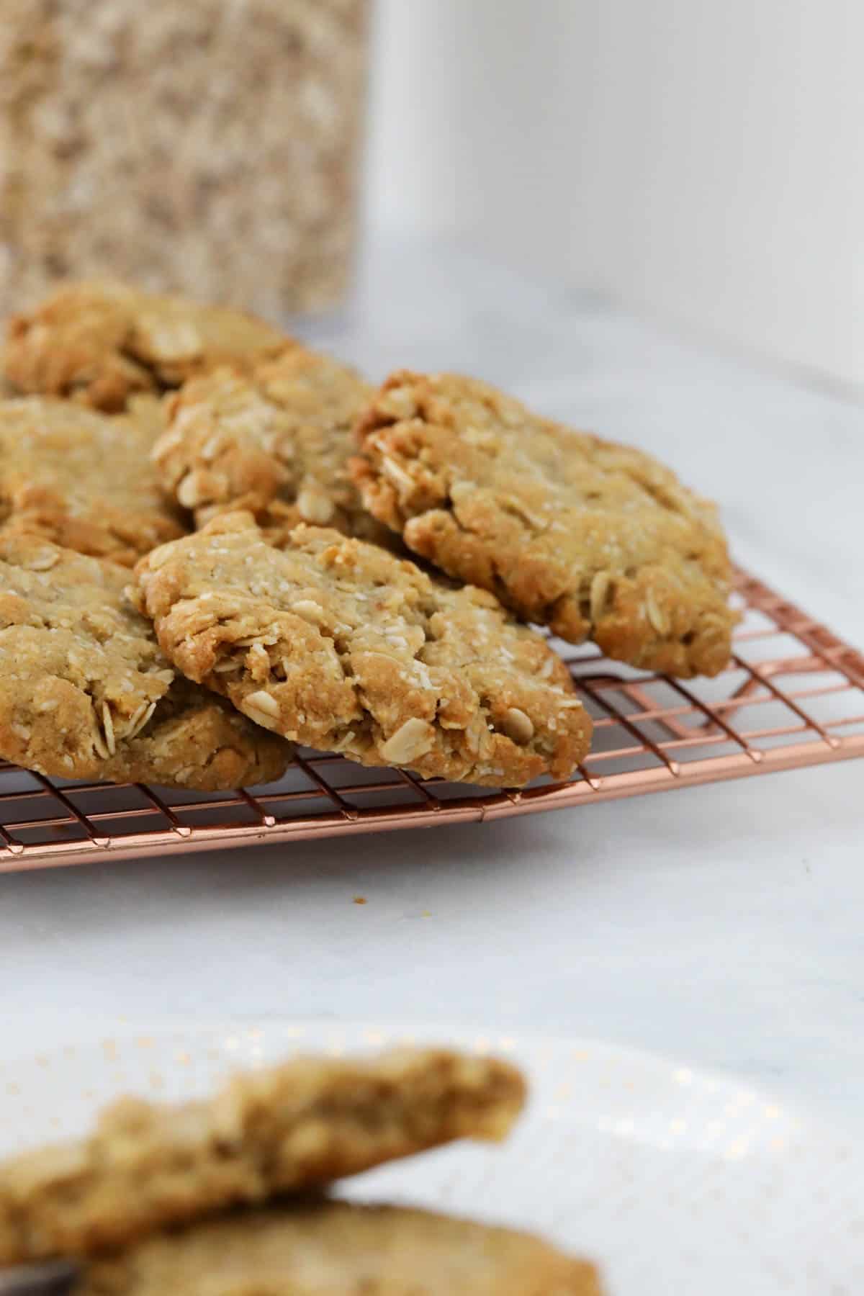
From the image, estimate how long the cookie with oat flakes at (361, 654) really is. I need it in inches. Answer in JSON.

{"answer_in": 2.9}

